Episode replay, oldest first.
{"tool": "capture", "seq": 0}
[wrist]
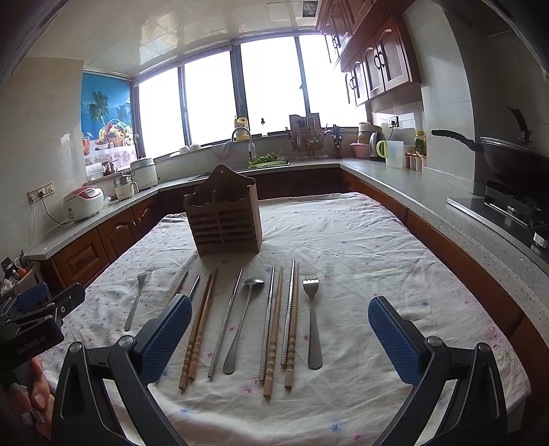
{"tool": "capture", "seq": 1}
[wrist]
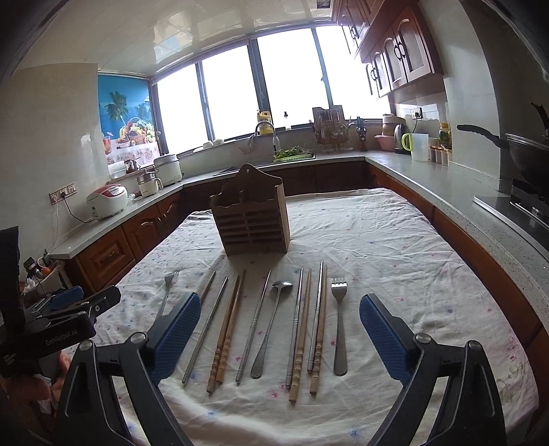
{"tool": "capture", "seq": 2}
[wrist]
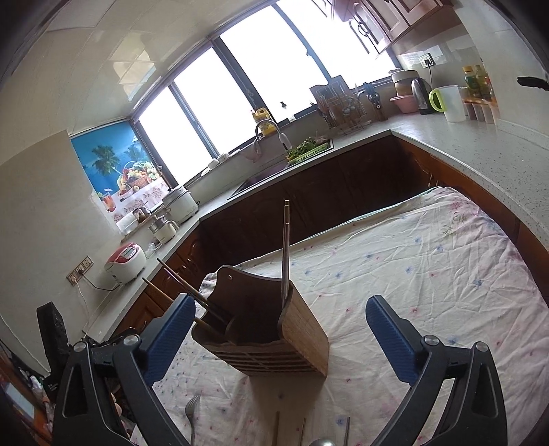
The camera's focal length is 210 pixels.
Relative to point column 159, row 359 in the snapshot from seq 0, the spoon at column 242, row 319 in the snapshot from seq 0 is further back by 20.5 cm.
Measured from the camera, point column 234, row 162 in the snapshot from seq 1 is 199.5 cm away.
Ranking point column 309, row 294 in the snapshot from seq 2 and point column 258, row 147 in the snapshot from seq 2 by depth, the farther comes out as point column 258, row 147 in the snapshot from seq 2.
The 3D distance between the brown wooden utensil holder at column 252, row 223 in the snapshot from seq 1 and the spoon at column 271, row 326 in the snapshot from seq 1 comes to 22.0 cm.
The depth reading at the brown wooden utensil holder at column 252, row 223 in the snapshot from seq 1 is 42.7 cm.
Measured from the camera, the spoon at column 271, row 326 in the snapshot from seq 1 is 26.9 cm away.
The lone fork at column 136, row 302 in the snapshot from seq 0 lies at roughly 30.7 cm from the camera.
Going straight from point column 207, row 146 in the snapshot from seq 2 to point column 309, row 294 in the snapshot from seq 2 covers 203.2 cm.
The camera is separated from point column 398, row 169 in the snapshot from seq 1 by 78.6 cm.
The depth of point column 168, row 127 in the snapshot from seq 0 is 198.0 cm.
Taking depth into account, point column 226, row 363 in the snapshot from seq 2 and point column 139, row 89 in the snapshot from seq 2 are 253.4 cm apart.
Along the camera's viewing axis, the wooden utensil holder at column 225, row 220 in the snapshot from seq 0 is 41.8 cm out.
